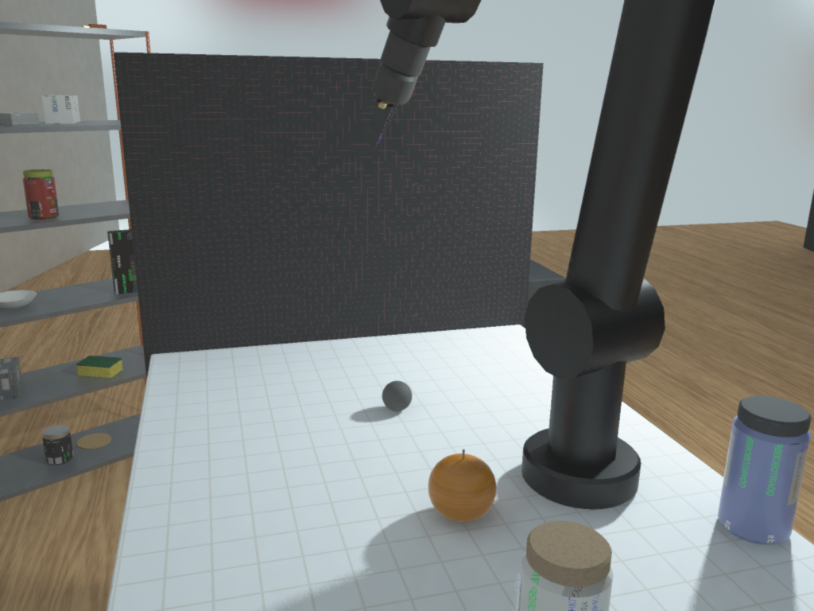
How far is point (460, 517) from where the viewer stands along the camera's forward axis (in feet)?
2.215

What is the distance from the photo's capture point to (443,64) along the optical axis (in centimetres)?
110.8

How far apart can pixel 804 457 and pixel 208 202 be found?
2.760 feet

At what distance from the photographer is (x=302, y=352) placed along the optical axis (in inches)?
44.66

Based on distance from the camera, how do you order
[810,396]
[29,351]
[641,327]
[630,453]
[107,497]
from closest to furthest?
[641,327], [630,453], [107,497], [810,396], [29,351]

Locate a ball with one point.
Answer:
[397,395]

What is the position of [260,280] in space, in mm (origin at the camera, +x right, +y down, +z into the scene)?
(-234, -40, 1128)

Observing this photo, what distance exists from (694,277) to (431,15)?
380.6 cm

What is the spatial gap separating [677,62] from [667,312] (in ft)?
10.605

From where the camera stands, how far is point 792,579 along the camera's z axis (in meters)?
0.621

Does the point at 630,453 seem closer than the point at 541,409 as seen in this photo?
Yes

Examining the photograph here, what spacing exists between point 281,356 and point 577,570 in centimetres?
71.1

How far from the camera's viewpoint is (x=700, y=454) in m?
2.202

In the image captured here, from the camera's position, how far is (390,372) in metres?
1.058

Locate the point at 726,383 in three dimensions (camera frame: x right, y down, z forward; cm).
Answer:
(123.7, 30.3, 273.8)

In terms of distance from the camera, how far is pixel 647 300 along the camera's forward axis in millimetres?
703

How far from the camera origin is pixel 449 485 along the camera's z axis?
67.1 centimetres

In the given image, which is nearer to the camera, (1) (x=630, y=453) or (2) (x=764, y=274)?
(1) (x=630, y=453)
